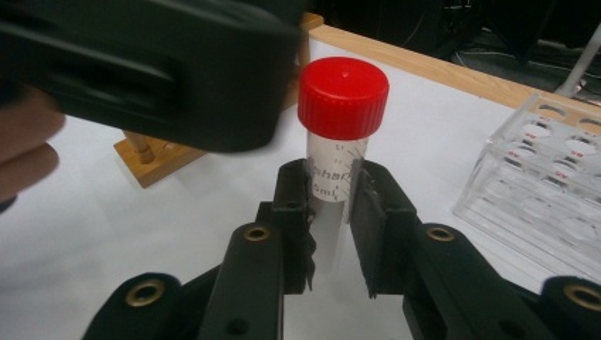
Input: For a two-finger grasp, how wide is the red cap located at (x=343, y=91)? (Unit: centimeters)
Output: ~1.6 cm.
